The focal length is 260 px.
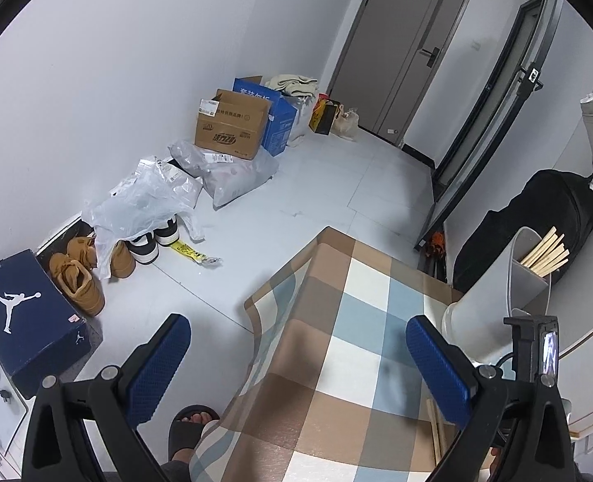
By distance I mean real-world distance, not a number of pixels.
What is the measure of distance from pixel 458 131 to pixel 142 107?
2353mm

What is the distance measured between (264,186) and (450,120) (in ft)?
6.144

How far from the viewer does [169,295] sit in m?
0.643

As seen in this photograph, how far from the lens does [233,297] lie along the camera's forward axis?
70.4cm

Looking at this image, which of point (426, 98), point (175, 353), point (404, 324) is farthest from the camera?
point (426, 98)

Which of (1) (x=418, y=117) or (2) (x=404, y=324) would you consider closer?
(2) (x=404, y=324)

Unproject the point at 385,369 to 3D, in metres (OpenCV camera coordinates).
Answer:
(0.096, 0.137, 0.238)

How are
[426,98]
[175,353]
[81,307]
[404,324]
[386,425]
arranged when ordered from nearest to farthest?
[175,353] → [386,425] → [404,324] → [81,307] → [426,98]

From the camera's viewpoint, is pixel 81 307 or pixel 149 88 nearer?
pixel 81 307

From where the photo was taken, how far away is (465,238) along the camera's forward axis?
3.193 ft

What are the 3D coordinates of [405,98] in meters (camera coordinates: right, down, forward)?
(0.981, -1.292, 1.893)

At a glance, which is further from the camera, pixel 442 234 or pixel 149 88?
pixel 442 234

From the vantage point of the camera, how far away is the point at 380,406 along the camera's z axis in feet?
0.672

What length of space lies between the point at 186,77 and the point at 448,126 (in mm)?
2133

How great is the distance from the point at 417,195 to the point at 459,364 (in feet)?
5.637

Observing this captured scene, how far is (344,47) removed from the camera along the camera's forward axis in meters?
1.799

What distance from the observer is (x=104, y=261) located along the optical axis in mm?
515

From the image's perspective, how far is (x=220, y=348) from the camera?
593mm

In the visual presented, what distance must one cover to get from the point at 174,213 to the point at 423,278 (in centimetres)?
65.9

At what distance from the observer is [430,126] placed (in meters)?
1.932

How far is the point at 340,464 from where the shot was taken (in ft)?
0.508

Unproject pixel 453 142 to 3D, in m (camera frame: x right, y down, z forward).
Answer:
(1.334, -0.851, 1.763)

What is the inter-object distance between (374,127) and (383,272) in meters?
2.269
